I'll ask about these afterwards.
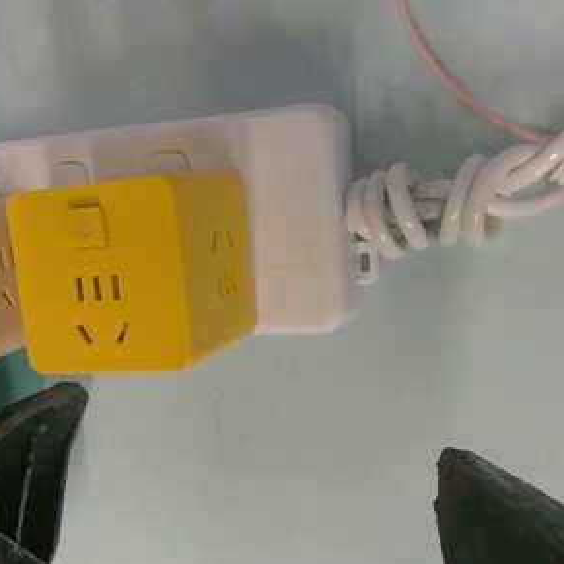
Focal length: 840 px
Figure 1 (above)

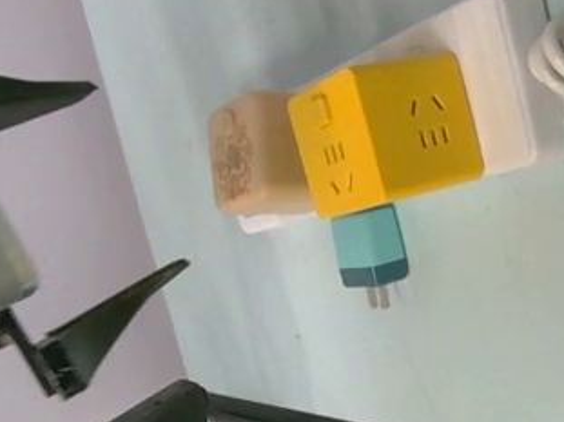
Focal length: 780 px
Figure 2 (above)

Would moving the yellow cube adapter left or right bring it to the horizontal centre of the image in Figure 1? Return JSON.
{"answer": "right"}
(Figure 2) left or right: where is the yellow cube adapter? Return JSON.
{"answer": "right"}
